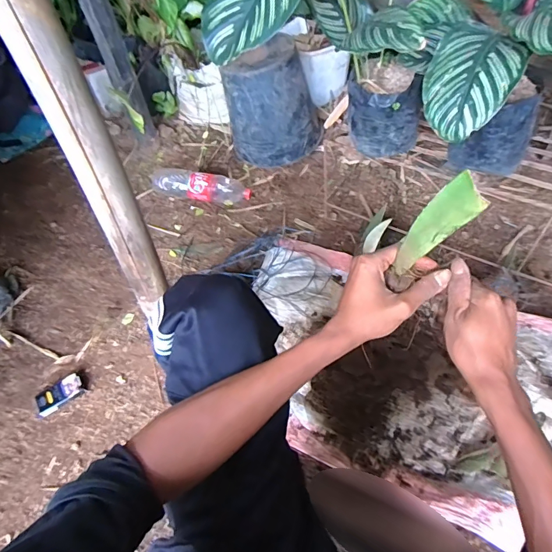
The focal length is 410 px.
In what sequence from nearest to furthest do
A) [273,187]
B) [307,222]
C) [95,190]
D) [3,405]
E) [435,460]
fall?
1. [95,190]
2. [435,460]
3. [3,405]
4. [307,222]
5. [273,187]

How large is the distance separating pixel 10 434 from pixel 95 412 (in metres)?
0.187

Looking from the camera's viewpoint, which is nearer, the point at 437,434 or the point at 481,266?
the point at 437,434

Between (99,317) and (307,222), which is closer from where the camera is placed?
(99,317)

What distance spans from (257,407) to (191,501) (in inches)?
5.12

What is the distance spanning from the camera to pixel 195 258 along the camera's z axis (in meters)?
1.187

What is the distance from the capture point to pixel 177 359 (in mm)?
490

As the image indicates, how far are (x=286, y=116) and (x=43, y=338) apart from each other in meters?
0.948

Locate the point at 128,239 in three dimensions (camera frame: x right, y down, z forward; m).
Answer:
(-0.235, -0.058, 0.655)

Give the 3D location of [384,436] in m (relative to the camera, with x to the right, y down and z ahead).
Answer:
(0.216, 0.319, 0.817)

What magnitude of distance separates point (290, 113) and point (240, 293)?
0.979m

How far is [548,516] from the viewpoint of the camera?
323mm

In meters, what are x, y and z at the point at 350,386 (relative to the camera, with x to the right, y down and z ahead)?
(0.159, 0.236, 0.875)

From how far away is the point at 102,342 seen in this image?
1.028 metres

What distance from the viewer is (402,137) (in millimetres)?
872

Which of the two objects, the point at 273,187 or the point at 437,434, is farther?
the point at 273,187

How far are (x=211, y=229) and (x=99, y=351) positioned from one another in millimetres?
473

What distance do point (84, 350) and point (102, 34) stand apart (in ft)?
3.206

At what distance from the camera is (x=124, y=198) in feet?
1.968

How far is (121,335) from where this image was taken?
1.037 m

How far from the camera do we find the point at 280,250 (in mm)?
1105

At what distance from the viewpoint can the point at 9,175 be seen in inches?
59.15

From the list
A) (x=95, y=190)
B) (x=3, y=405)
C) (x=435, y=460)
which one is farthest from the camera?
(x=3, y=405)
